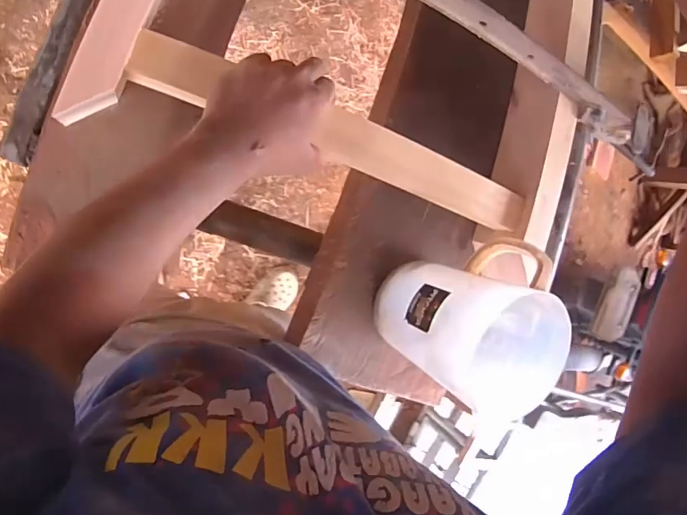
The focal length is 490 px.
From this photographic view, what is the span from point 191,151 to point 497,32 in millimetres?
354

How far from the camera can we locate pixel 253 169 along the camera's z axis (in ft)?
1.312

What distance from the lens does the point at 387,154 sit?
0.490 meters

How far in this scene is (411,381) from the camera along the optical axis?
2.103 ft

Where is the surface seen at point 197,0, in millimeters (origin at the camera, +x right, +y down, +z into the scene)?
(-151, -276, 459)

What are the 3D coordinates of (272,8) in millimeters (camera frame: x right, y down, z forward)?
(-188, -718, 1279)

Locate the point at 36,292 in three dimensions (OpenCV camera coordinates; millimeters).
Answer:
(-196, 28, 272)

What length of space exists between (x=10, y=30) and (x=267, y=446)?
131.0cm

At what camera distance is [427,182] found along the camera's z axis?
509mm

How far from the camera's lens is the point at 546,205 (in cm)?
56.5

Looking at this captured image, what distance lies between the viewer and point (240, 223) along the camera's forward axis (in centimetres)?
56.8

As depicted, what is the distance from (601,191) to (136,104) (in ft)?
6.805

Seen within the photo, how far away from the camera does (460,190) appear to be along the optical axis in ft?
1.721

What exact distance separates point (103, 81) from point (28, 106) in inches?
6.69

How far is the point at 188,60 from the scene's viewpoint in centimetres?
39.1

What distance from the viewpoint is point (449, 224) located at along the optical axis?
629 mm
